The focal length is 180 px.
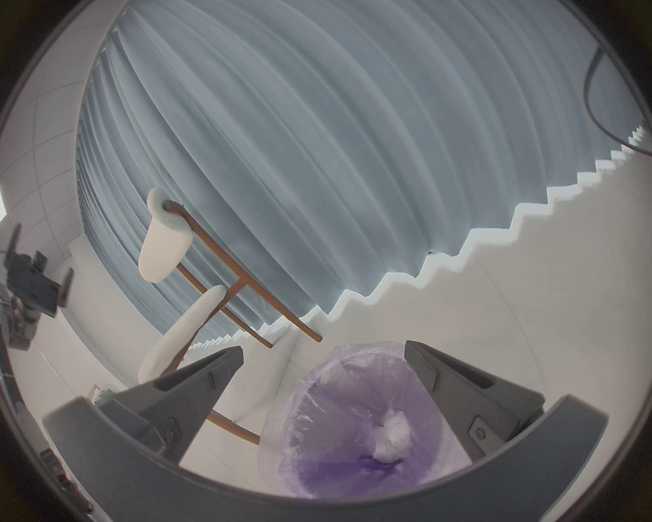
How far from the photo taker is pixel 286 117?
43.1 cm

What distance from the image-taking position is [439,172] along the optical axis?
39.6 centimetres

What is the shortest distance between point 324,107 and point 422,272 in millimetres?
609

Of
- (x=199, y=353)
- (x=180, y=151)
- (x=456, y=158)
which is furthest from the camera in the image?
(x=199, y=353)

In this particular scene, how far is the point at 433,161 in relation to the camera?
0.384 metres

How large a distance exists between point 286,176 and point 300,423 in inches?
22.52

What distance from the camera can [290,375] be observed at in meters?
0.605

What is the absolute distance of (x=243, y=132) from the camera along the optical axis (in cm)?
41.5

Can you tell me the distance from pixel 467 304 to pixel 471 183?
1.207ft

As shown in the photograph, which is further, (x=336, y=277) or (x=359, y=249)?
(x=336, y=277)

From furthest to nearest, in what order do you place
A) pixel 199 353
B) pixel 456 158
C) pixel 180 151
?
pixel 199 353, pixel 180 151, pixel 456 158

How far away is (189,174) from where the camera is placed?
0.553 m

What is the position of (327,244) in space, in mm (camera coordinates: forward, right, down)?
(582, 5, -59)

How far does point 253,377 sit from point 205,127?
1091mm

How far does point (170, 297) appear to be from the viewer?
47.43 inches

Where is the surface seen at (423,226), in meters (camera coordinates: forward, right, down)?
(0.536, 0.328, -0.119)

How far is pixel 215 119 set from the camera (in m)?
0.447

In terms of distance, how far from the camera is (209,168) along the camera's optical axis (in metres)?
0.497

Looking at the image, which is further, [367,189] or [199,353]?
[199,353]

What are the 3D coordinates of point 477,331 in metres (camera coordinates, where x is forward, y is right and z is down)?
(0.328, 0.372, 0.170)

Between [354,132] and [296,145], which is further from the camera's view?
[296,145]

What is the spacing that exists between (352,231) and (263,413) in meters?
0.757

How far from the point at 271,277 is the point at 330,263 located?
0.872ft
